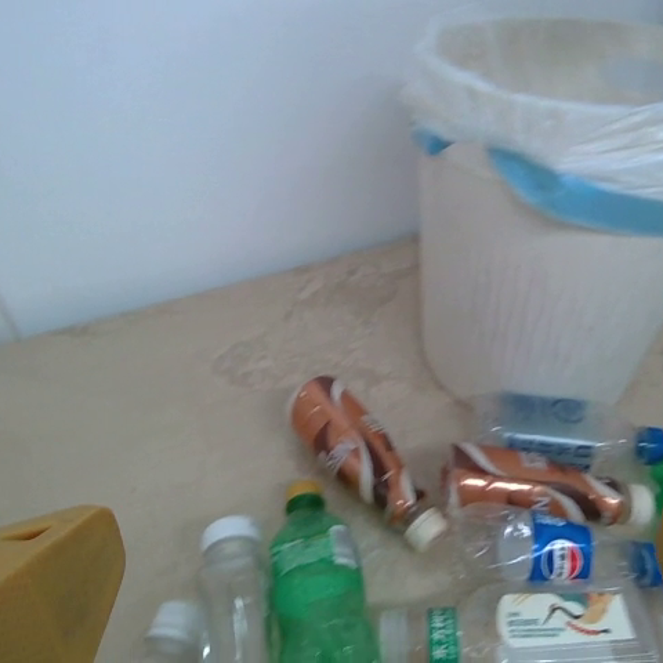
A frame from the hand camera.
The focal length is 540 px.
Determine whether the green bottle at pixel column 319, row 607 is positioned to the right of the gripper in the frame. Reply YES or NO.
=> NO
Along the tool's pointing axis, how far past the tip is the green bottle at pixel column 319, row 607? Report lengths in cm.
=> 15.0 centimetres
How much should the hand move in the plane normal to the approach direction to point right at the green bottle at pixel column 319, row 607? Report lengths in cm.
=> 3.9 centimetres to the left / 22.5 centimetres down
